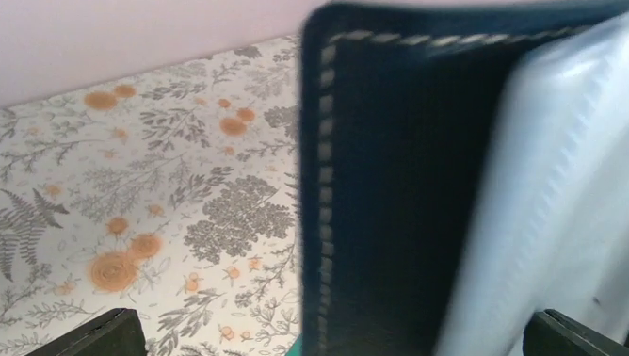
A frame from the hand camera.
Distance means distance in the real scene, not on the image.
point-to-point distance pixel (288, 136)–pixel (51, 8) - 0.34m
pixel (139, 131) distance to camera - 0.55m
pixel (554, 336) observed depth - 0.08m
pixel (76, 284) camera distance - 0.39m
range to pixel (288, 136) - 0.65m
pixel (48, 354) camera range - 0.07m
